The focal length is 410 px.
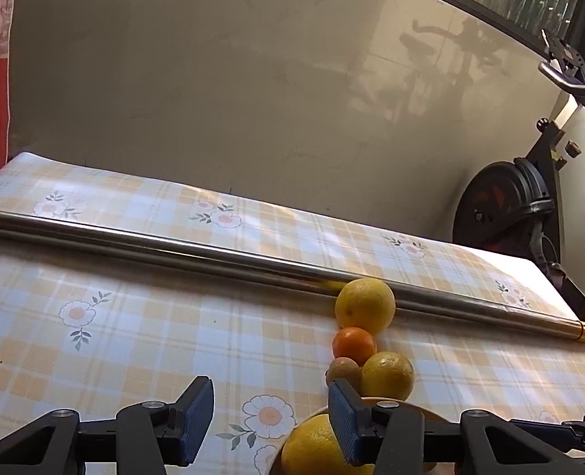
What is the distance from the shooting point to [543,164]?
3.869ft

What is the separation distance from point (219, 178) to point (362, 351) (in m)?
1.324

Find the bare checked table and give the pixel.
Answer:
(56,336)

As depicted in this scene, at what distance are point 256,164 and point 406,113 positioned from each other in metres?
0.612

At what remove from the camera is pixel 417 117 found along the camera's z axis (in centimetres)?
150.7

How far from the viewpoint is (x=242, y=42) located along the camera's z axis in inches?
51.88

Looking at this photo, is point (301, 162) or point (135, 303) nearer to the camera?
point (135, 303)

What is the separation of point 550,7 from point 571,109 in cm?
83.2

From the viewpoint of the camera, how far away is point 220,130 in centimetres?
147.7

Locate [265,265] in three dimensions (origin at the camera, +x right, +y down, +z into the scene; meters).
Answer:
(-0.026, 0.027, 0.402)

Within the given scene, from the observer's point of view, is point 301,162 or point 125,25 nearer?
point 125,25

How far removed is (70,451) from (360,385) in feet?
0.902

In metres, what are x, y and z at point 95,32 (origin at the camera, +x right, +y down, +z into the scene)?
(-0.681, -0.758, 1.221)

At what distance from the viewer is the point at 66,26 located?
1.185 m

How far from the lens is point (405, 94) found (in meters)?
1.457

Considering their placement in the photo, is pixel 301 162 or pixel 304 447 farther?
pixel 301 162

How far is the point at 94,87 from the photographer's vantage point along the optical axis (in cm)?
132.4

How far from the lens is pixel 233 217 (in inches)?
20.20
